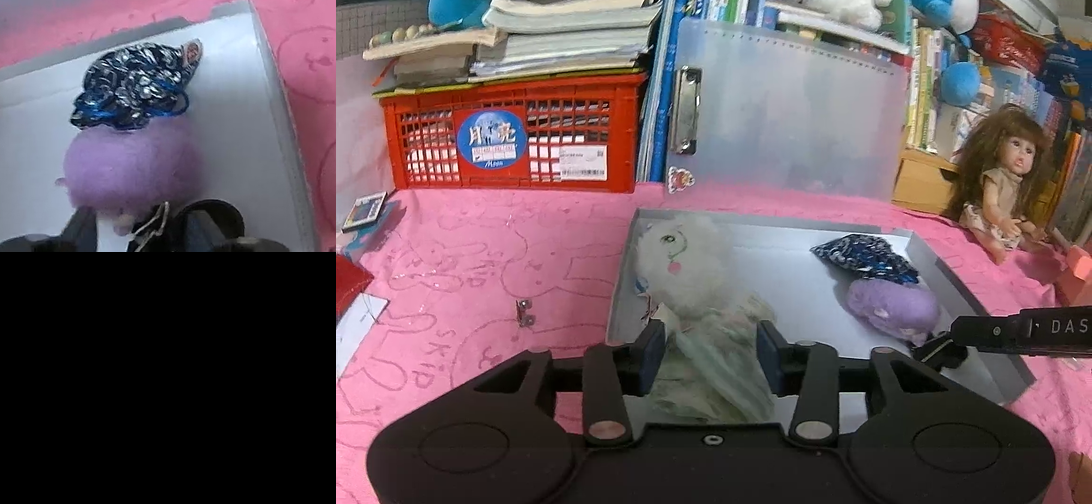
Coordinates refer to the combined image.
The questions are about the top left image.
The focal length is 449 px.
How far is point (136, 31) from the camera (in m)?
0.303
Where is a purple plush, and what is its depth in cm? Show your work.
Location: (131, 171)
Edge pixels: (66, 189), (198, 149)
Size in pixels = sqrt((198 - 66)^2 + (189 - 149)^2) = 138 px
Actual size ≈ 6.8 cm
Distance from the camera = focal length * actual size / size in pixels = 449 * 6.8 / 138 = 22.1 cm
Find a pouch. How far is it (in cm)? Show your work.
Location: (138, 83)
Edge pixels: (81, 87), (188, 84)
Size in pixels = sqrt((188 - 81)^2 + (87 - 84)^2) = 107 px
Actual size ≈ 6.2 cm
Distance from the camera = focal length * actual size / size in pixels = 449 * 6.2 / 107 = 26.0 cm
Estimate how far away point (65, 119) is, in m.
0.302
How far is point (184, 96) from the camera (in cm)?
24.0
